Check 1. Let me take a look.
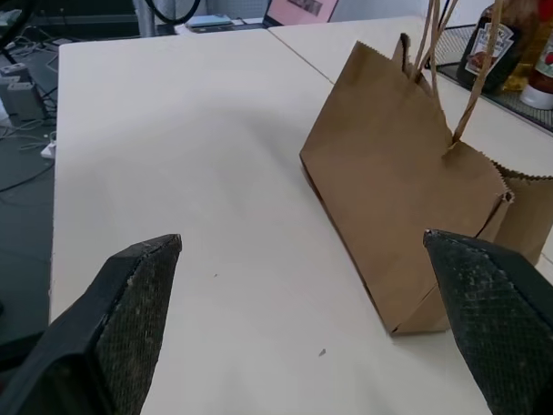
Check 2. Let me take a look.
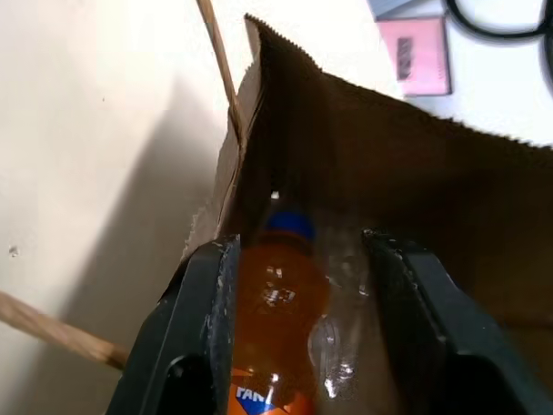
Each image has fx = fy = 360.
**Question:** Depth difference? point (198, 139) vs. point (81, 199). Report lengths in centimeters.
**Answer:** 5.9 cm

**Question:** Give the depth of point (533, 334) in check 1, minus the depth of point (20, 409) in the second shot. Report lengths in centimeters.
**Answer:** -4.4 cm

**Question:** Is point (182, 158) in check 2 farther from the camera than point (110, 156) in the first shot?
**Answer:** no

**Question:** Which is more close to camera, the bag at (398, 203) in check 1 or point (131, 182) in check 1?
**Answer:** the bag at (398, 203) in check 1

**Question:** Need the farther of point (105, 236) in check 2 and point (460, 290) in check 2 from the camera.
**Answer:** point (105, 236) in check 2

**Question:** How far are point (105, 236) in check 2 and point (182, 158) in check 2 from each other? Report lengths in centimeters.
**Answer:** 5.8 cm

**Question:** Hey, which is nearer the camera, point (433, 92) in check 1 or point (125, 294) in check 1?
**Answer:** point (125, 294) in check 1

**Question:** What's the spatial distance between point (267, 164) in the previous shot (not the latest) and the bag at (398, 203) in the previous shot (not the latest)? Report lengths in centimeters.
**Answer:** 16.8 cm

